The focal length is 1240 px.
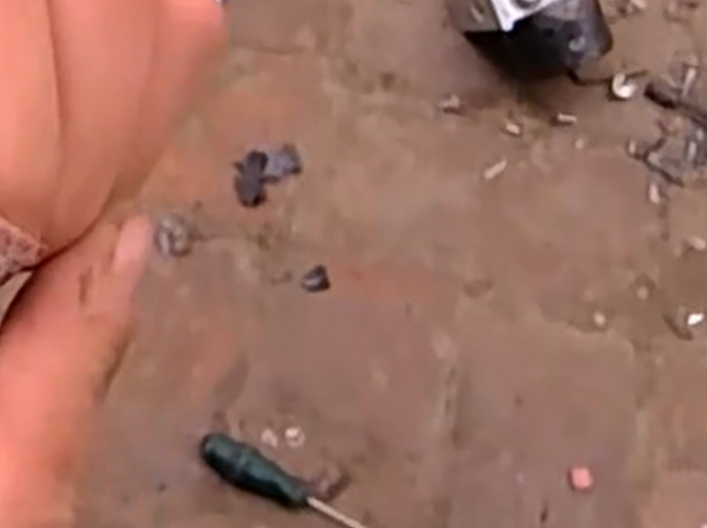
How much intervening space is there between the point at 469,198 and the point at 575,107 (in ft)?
0.305

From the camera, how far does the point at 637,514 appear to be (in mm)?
724

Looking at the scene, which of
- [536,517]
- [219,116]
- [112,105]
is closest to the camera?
[112,105]

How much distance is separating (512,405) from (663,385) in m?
0.091

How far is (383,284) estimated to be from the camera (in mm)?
769

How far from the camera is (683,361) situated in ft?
2.473

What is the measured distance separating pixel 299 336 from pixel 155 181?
13.9cm

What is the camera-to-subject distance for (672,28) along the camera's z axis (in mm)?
814

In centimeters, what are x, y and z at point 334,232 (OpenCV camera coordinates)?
(-1.2, -2.0, 78.0)

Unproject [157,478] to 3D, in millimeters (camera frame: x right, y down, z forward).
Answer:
(-116, 127, 742)

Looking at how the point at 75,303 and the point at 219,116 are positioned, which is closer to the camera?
the point at 75,303

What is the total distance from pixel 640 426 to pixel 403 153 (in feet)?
0.729

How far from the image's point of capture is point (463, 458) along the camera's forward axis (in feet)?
2.418

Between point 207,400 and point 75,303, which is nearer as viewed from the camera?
point 75,303

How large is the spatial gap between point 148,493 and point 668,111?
40.4cm

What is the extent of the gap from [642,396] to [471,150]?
18.6 cm

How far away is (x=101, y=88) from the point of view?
0.142 metres

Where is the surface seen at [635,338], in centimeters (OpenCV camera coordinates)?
(17.0, 4.5, 75.9)

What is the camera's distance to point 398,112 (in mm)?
806

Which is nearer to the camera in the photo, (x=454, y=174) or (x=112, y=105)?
(x=112, y=105)

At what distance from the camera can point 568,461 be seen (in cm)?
73.5

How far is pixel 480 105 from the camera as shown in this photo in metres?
0.803

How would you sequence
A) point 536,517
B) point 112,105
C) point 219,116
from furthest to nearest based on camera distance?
point 219,116, point 536,517, point 112,105
